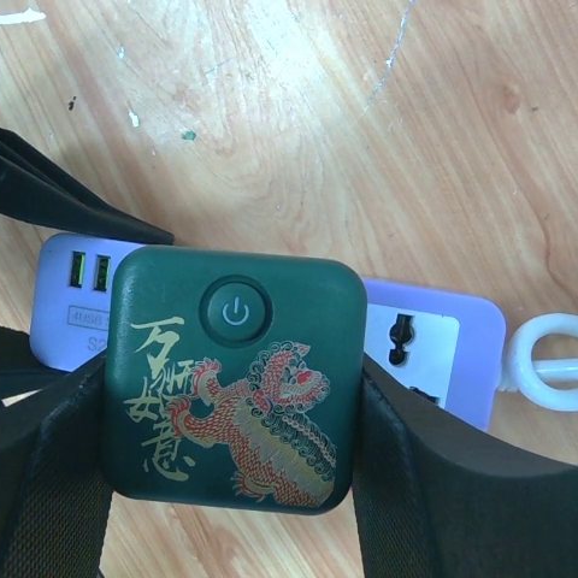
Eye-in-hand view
After rotating the image 360 degrees, is the dark green plug block at (234, 349) on the left or right of the purple power strip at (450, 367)?
left
From the camera's view, the space between the purple power strip and the dark green plug block at (234, 349) lies on which side of the purple power strip, right or left?
left
